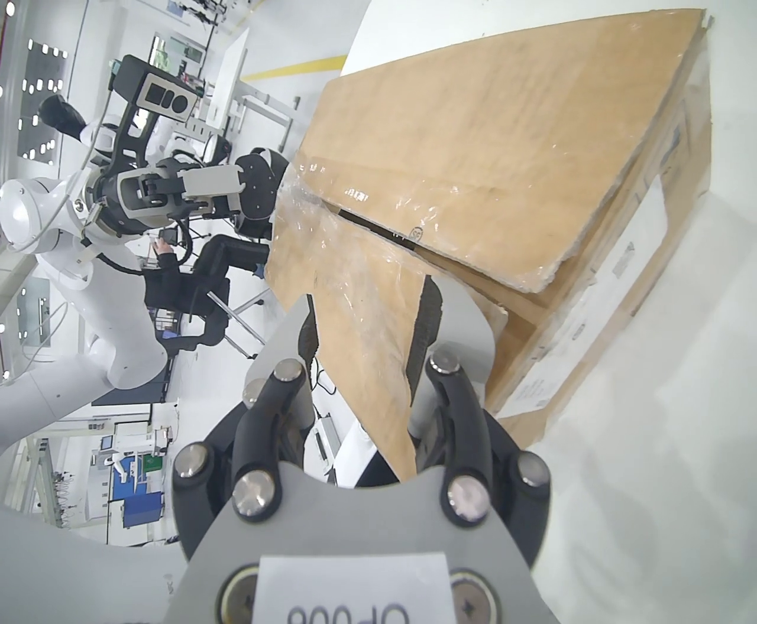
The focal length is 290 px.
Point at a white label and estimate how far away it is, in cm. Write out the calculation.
Location: (598, 308)
Edges: (523, 413), (664, 202)
Apparent size = sqrt((664 - 523)^2 + (413 - 202)^2) = 254 px
Physical size: about 13.2 cm
Depth = focal length * physical size / apparent size = 290 * 13.2 / 254 = 15.1 cm
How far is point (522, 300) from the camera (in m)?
0.119
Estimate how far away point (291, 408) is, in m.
0.078
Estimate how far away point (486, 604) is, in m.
0.044
